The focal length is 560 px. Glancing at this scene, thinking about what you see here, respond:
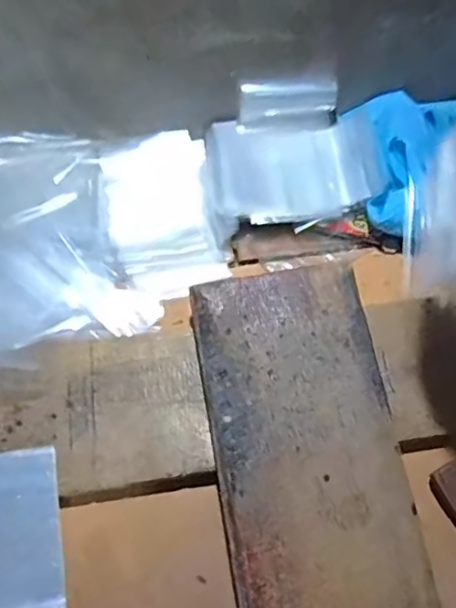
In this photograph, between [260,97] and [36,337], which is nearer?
[36,337]

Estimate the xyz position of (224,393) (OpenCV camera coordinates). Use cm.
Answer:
(-0.3, 9.1, 56.1)

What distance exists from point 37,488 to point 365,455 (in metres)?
0.321

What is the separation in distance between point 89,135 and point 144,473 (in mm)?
431

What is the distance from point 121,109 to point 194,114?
8.8 cm

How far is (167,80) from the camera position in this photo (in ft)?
2.232

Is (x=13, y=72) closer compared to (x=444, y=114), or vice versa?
(x=13, y=72)

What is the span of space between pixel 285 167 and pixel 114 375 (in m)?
0.330

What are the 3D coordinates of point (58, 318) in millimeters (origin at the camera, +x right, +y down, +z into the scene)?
(-189, 18, 640)

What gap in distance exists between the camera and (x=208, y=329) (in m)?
0.589

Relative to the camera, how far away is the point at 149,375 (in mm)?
602

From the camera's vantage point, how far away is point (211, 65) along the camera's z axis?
66.2 cm

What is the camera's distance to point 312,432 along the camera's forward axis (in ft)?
1.773

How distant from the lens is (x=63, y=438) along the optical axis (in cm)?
56.7

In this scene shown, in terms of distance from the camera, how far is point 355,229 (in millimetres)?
707

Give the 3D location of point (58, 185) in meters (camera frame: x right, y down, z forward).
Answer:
(-0.208, -0.144, 0.721)

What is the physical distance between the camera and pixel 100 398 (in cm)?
59.2

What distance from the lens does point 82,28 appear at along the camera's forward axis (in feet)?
2.018

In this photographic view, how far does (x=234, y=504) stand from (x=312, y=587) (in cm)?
10.3

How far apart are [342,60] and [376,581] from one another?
21.97 inches

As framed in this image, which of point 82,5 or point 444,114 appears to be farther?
point 444,114

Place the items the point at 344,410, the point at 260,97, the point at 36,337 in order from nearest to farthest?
the point at 344,410 → the point at 36,337 → the point at 260,97

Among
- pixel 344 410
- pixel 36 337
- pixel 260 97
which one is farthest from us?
pixel 260 97
